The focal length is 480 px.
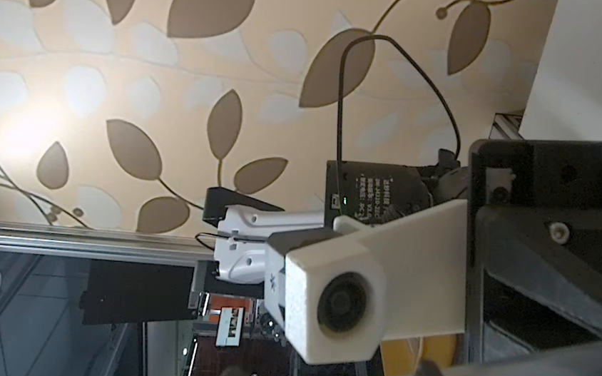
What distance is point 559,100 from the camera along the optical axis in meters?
0.59

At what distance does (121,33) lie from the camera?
689 millimetres

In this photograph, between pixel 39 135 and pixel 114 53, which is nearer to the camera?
pixel 114 53

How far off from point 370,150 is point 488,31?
0.810 feet

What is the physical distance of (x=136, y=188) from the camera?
82.3cm

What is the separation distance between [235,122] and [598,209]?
629 mm

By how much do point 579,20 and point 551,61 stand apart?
0.07m

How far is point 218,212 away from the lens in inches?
18.31

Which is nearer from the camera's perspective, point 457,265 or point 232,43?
point 457,265

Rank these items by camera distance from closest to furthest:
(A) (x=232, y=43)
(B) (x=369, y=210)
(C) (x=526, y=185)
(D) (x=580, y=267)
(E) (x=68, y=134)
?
1. (D) (x=580, y=267)
2. (C) (x=526, y=185)
3. (B) (x=369, y=210)
4. (A) (x=232, y=43)
5. (E) (x=68, y=134)

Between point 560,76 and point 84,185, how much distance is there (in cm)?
74.3

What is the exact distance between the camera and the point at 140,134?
77.2 cm

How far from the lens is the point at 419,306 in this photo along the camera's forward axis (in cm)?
19.4

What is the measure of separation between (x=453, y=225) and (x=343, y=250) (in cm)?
4.7

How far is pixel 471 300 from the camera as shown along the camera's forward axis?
18.9cm

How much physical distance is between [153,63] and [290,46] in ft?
0.68

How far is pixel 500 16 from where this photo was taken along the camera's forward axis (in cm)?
66.0

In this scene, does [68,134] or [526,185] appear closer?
[526,185]

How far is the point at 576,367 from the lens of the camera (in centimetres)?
12.0

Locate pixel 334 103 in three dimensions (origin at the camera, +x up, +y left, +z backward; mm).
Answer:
(126, -56, -735)

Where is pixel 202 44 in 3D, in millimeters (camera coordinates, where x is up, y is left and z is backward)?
(200, 142, -693)

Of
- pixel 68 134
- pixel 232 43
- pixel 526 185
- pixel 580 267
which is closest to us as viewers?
pixel 580 267

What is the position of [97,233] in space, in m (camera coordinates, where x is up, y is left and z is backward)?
(-0.068, 0.355, -0.875)
